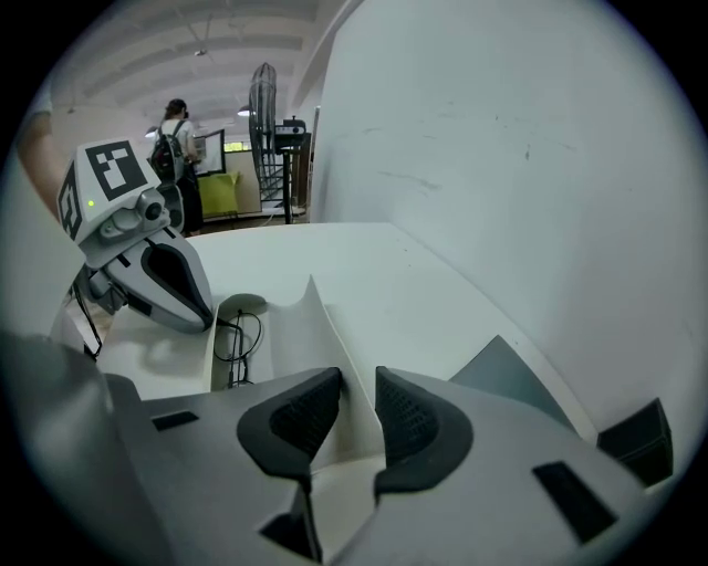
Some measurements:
What depth does the camera see pixel x=474, y=347 at?

7.0 inches

Need the camera-distance difference: pixel x=357, y=239 minus pixel x=477, y=293.

3.6 inches

Say the depth of pixel x=436, y=234.

14.2 inches

